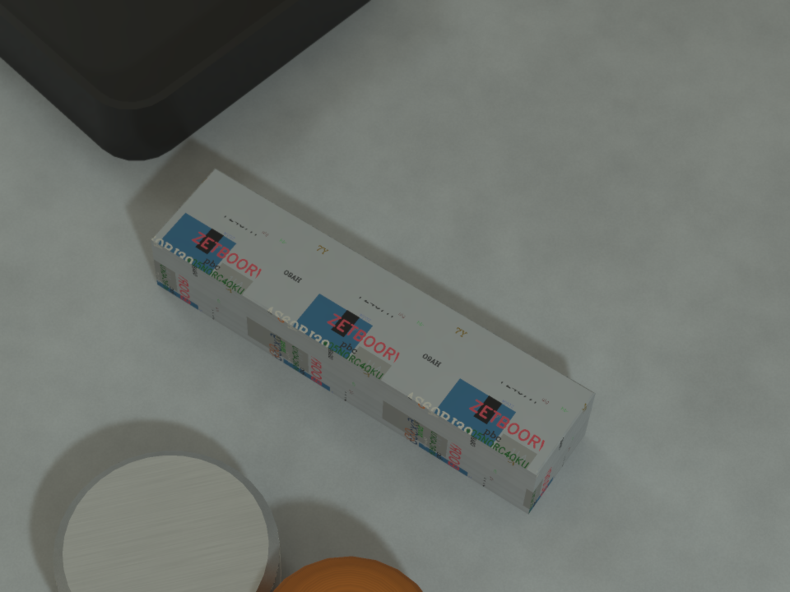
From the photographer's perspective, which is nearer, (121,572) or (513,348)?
(121,572)

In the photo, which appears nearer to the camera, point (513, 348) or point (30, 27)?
point (513, 348)

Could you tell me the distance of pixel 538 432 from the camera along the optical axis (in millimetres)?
741

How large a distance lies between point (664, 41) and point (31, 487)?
0.359 metres

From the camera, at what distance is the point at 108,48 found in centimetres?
87.6

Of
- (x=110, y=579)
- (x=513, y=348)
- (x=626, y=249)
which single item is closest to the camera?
(x=110, y=579)

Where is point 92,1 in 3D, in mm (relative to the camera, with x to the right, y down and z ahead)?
(-141, -138, 890)

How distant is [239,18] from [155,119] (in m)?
0.087

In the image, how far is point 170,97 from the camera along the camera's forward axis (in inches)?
32.35

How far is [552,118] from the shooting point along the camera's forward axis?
0.867 m

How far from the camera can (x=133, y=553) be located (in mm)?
712

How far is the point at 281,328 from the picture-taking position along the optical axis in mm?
772

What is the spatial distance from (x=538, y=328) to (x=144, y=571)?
0.204m

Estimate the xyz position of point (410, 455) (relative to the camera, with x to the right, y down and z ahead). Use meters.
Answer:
(0.006, 0.065, 0.776)

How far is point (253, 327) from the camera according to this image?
31.01 inches

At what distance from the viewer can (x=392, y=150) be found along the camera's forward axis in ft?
2.805

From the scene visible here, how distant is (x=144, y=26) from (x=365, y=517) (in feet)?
0.877
